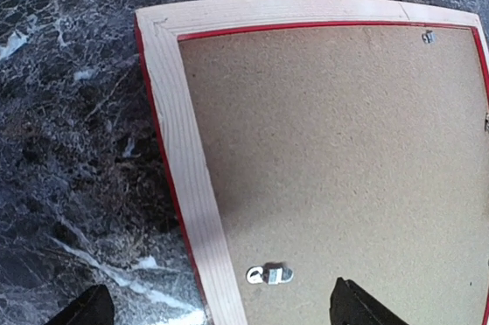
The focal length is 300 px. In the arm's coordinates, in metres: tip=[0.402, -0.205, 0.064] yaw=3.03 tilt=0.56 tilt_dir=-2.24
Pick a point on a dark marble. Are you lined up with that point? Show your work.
Dark marble: pixel (59, 208)
Where the gripper would land: (194, 264)
Offset right in the image ≈ -0.061 m
Offset up in the image ≈ 0.027 m
Image right, in the arm's axes = (cos(yaw), sin(yaw)) = (cos(3.03), sin(3.03)) = (-0.994, 0.111)
Image up, in the arm's axes = (-sin(yaw), cos(yaw)) = (-0.111, -0.994)
Move = offset right × image right + offset up × image up = -0.061 × (-0.994, 0.111) + 0.027 × (-0.111, -0.994) = (0.058, -0.034) m
Target = tip + move = (0.402, -0.205) + (0.058, -0.034) = (0.460, -0.239) m
Distance to move = √(0.058² + (-0.034)²) = 0.067 m
Lined up (within 0.02 m)? 0.067 ≥ 0.02, so no
